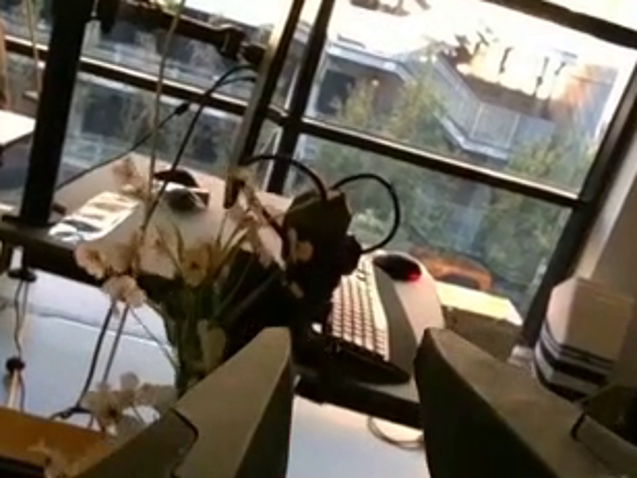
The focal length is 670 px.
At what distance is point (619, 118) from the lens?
139.96 inches

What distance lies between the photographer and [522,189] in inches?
146.73

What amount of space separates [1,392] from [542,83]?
9.642 ft

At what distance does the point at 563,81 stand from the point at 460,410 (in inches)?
148.98

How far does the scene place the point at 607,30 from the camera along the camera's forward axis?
11.187 ft

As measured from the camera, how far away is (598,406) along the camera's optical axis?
335.8 centimetres

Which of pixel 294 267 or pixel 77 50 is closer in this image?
pixel 294 267

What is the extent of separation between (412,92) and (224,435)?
3.616 metres

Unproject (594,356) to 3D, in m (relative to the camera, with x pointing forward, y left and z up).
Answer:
(3.320, -1.353, -0.580)

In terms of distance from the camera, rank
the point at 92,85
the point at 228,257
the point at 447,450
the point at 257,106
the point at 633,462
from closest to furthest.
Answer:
the point at 633,462
the point at 447,450
the point at 228,257
the point at 257,106
the point at 92,85

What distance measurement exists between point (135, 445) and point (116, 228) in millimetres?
1084

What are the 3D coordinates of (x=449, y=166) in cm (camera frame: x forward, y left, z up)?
(367.5, -71.1, 39.4)

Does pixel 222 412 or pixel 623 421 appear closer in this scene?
pixel 222 412

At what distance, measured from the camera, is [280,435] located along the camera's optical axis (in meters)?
0.087

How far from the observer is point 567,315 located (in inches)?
131.22

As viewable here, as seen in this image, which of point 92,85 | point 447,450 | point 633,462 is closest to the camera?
point 633,462

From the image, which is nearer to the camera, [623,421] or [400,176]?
[623,421]

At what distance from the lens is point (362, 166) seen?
3669mm

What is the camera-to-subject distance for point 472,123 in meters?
3.627

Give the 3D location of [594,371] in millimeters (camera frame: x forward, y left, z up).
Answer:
(3345, -1364, -656)

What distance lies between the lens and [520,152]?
3.686 meters

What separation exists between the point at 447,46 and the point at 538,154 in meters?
0.780

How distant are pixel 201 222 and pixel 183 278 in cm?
64.7
